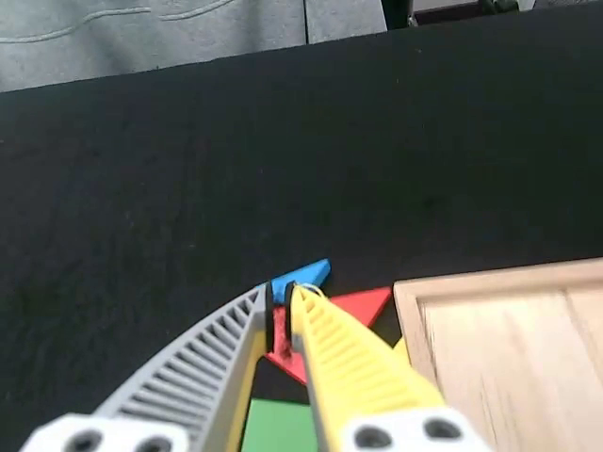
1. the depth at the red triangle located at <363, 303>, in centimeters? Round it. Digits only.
23
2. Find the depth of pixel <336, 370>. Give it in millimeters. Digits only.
93
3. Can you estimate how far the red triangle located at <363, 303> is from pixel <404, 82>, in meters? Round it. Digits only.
0.19
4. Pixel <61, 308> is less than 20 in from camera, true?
yes
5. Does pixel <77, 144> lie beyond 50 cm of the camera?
no
